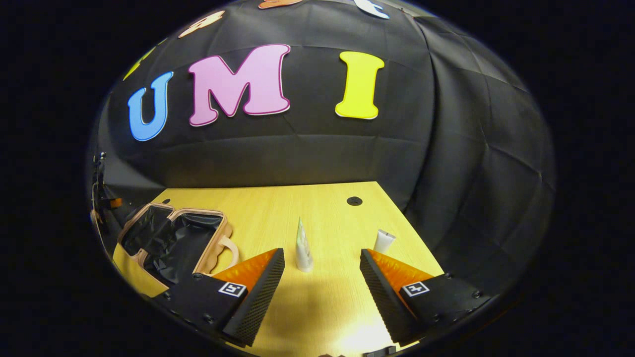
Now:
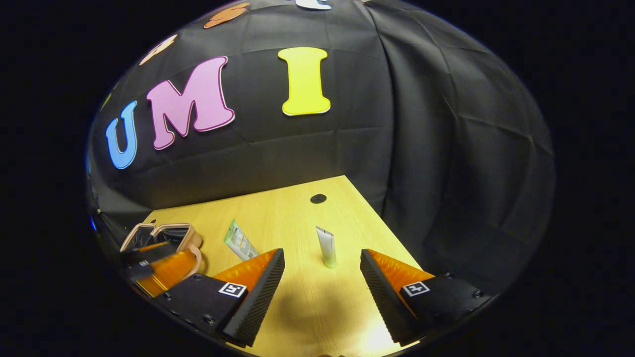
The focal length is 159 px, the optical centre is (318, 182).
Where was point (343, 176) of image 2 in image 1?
[375, 182]
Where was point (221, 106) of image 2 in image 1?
[277, 93]
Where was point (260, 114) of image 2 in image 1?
[313, 110]
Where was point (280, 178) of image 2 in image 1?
[317, 175]
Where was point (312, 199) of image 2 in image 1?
[349, 201]
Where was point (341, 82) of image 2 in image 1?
[391, 93]
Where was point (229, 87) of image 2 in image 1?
[287, 76]
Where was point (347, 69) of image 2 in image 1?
[399, 82]
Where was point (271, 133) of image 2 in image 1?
[320, 131]
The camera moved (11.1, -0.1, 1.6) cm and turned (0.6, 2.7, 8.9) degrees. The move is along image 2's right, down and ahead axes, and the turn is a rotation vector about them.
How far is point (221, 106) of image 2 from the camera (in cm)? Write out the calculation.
Same point in image 1: (277, 93)
Lens distortion: too large to triangulate
Estimated depth ≈ 38.6 cm
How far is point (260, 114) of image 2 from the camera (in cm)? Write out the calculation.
Same point in image 1: (313, 110)
Lens distortion: too large to triangulate
Estimated depth ≈ 44.8 cm
